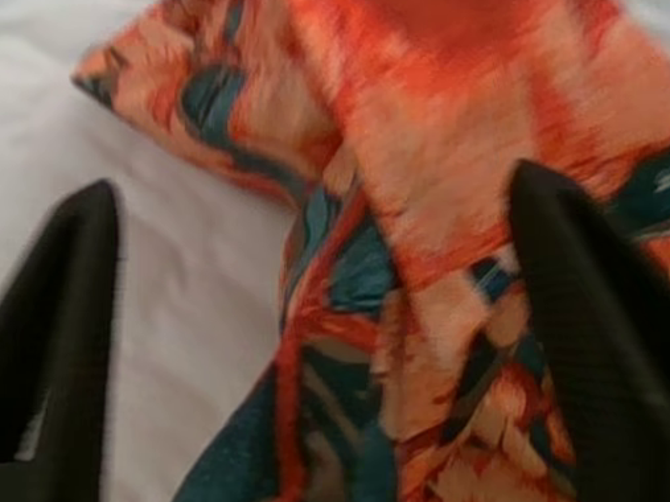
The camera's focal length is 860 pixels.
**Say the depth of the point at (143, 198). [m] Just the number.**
0.497

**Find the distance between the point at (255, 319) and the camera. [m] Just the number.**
0.482

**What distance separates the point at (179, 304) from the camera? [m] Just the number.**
0.482

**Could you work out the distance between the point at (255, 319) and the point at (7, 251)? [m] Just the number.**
0.148

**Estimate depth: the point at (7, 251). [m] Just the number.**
0.473

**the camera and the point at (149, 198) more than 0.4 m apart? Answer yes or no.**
yes

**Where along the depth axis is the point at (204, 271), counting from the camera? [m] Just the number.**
0.491

